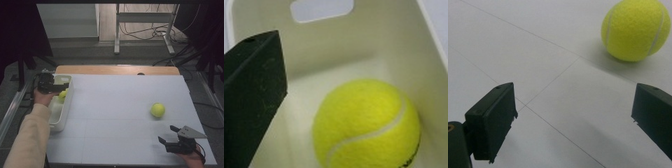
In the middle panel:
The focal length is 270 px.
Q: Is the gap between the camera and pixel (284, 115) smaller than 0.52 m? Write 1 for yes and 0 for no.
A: 1
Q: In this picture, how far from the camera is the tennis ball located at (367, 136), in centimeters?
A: 14.7 cm
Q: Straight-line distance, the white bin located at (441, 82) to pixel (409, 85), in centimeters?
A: 4.8 cm
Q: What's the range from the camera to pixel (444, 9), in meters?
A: 0.251 m
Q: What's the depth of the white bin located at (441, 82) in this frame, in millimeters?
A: 129 mm
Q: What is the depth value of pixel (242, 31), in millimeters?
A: 154 mm
